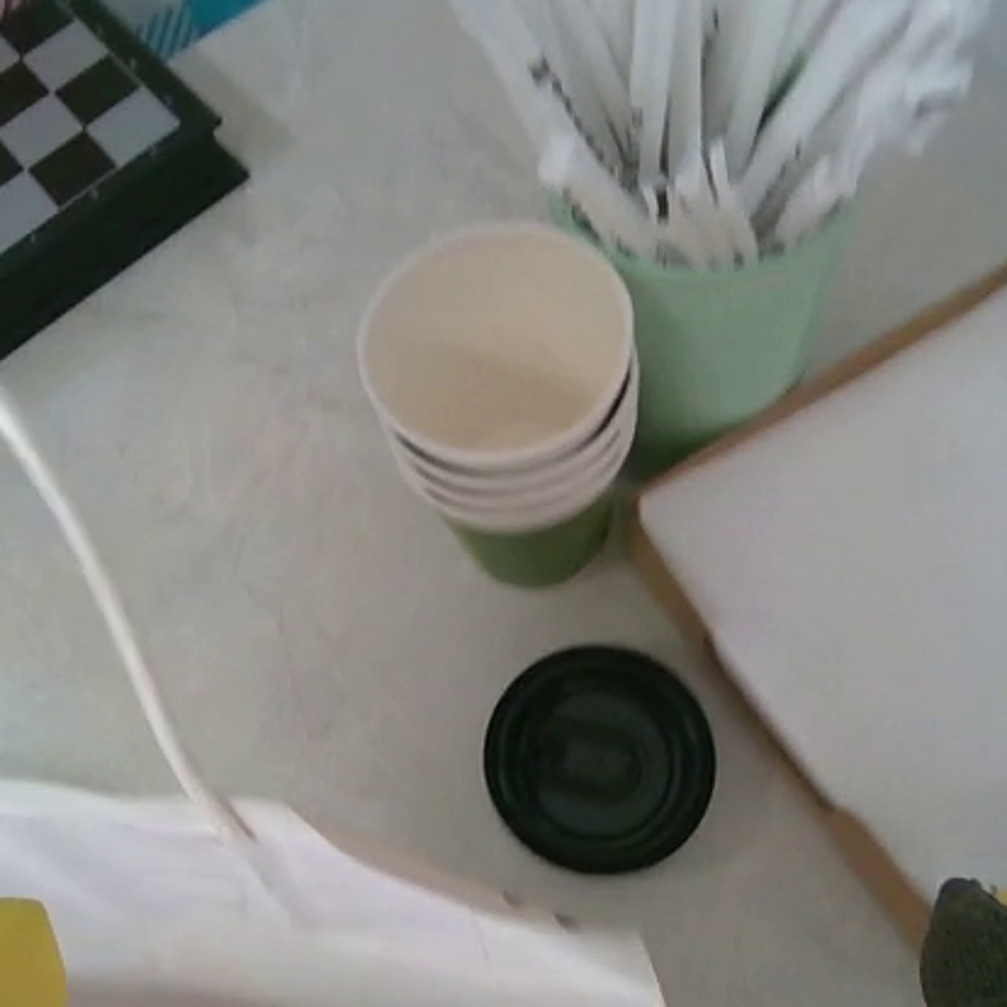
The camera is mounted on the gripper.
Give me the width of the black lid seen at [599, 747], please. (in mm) approx. 90 mm
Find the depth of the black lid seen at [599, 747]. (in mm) approx. 388 mm
